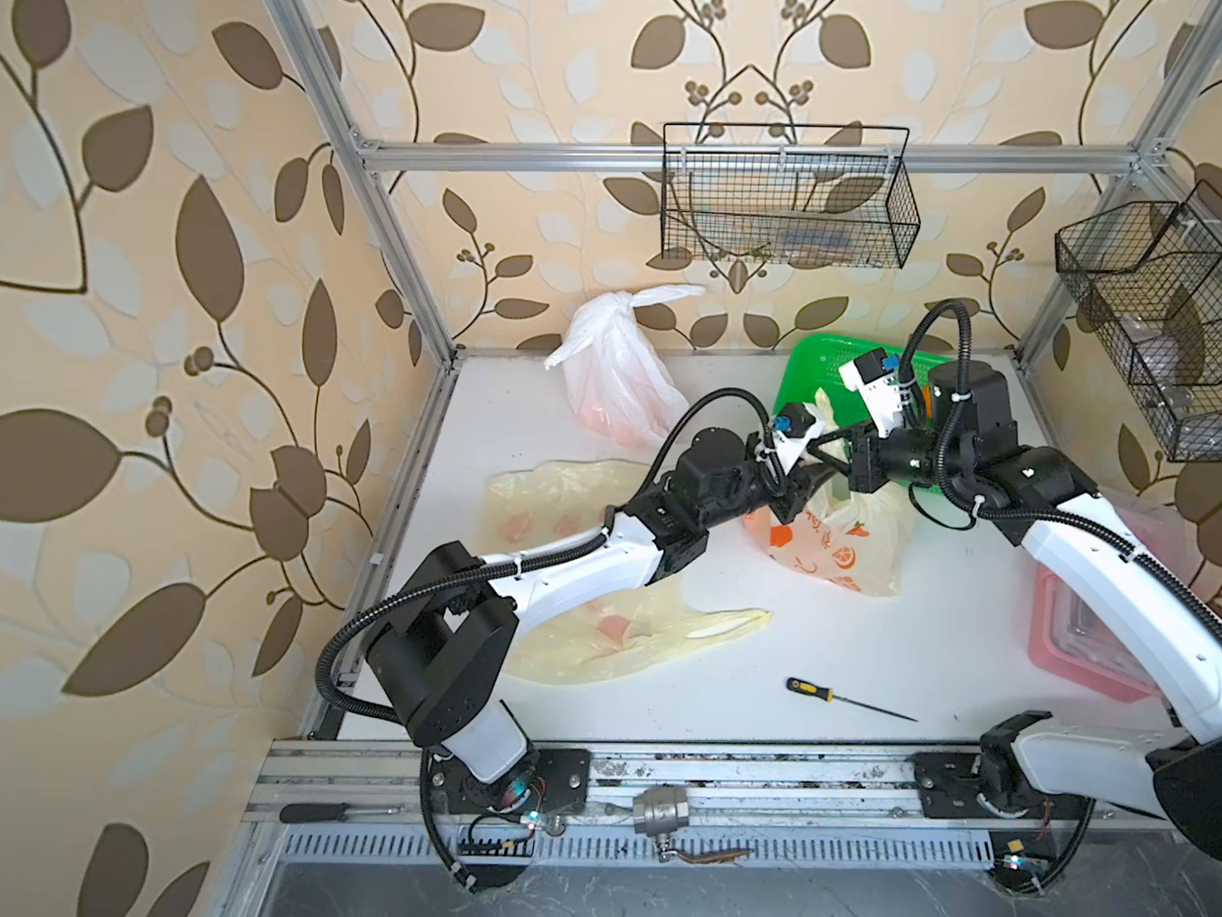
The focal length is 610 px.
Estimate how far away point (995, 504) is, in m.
0.525
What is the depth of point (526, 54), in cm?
83.8
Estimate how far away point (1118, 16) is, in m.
0.799
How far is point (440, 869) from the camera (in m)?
0.701
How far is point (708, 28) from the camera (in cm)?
81.4
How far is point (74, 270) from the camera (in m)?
0.540
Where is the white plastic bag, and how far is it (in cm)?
(623, 391), 100.2 cm
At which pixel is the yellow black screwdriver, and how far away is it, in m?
(806, 687), 0.820 m
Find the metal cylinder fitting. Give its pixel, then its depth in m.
(661, 810), 0.700 m
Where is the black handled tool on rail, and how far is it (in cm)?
(328, 812), 73.0 cm
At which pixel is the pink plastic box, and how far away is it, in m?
(1063, 641), 0.786 m
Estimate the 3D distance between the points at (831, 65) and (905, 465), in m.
0.583
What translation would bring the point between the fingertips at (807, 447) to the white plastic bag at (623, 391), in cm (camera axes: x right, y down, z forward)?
-25.4, -7.8, 27.0
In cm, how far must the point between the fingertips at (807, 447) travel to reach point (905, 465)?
13.2
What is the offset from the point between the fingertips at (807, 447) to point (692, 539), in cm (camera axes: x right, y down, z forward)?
-13.7, 9.0, -10.2
